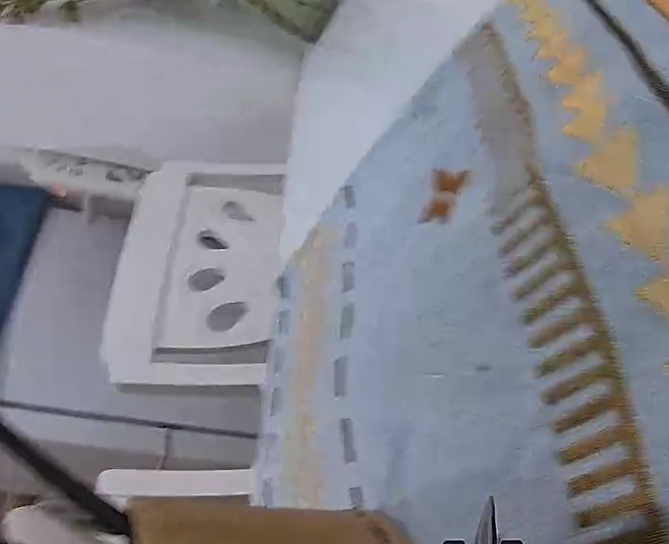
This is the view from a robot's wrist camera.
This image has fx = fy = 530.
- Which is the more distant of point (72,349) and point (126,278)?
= point (72,349)
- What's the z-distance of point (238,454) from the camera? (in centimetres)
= 104.3
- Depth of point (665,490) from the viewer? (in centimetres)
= 11.3
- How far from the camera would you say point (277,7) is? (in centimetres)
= 77.6
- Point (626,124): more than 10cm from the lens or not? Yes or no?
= Yes
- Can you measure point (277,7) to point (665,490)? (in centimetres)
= 84.5
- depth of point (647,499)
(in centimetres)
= 11.7
